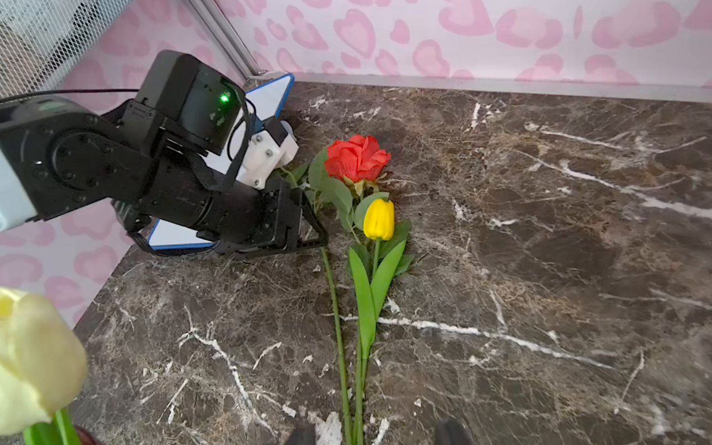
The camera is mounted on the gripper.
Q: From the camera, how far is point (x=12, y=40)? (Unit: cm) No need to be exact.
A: I'd say 43 centimetres.
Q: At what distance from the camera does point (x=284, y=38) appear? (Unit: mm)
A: 675 millimetres, roughly.
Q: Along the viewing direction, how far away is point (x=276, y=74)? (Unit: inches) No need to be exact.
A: It's roughly 30 inches from the lens.
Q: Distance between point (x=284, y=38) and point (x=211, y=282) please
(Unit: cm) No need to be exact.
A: Looks like 42 centimetres.
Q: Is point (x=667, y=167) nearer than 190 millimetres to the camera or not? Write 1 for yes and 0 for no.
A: 0
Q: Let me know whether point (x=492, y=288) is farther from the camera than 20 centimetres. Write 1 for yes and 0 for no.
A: 1
